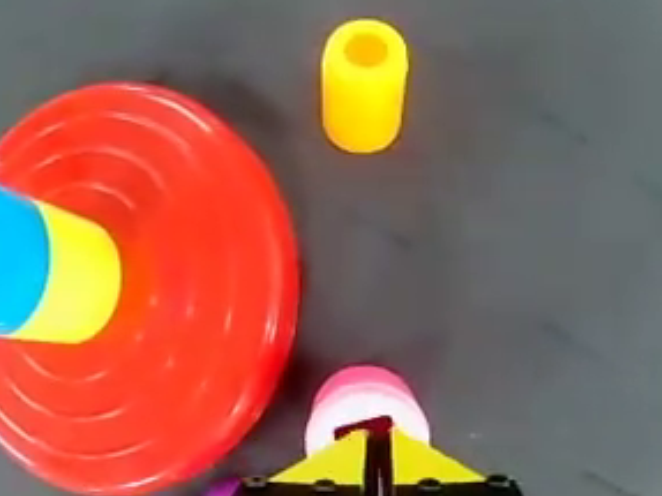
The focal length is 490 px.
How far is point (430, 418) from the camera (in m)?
0.181
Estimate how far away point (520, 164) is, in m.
0.199
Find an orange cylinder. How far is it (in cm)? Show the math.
Position in the image: (363, 91)
Edge pixels: (321, 86), (404, 86)
Apparent size = 404 - 321 = 83 px
Physical size ≈ 2.8 cm
Distance from the camera = focal length × physical size / apparent size = 490 × 2.8 / 83 = 16.5 cm
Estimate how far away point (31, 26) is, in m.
0.192
